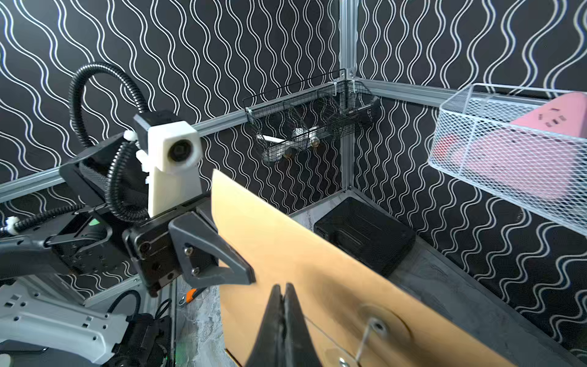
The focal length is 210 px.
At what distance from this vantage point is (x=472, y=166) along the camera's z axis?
1.099 feet

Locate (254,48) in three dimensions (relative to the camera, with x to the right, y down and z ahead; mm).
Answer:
(-81, -332, 559)

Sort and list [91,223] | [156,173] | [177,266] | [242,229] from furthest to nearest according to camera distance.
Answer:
[91,223] → [177,266] → [156,173] → [242,229]

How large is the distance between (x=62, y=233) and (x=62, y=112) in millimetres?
359

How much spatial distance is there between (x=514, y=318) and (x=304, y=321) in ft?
2.145

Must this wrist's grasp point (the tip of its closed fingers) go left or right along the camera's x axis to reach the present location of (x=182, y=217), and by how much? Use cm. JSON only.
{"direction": "left", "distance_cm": 8.9}

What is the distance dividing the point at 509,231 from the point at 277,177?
2.030ft

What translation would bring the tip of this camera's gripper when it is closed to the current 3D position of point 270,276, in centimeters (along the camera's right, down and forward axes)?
(-1.0, 1.2, 4.7)

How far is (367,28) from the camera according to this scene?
595 millimetres

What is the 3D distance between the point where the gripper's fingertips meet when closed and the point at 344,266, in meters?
0.031

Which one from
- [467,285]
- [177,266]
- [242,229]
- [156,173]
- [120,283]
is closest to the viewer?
[242,229]

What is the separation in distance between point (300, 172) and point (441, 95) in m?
0.483

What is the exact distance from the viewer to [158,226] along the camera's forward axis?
0.558ft

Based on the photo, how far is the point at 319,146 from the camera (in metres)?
0.798

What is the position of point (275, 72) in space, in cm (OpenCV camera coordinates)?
(-2.8, -29.5, 61.0)

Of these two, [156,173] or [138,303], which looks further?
[138,303]

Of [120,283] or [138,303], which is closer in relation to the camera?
[138,303]

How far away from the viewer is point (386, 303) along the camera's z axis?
92 millimetres

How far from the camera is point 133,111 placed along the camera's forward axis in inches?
19.71

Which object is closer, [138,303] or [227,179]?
[227,179]

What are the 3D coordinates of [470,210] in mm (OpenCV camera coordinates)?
(457, 72, 501)

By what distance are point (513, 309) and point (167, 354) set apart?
794 millimetres

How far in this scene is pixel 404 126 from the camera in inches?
23.50

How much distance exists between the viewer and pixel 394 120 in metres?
0.620

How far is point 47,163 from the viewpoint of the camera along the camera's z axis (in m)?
0.472

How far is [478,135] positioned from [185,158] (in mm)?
408

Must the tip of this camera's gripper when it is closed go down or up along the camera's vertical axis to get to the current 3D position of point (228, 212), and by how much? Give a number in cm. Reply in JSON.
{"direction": "up", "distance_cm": 2.9}
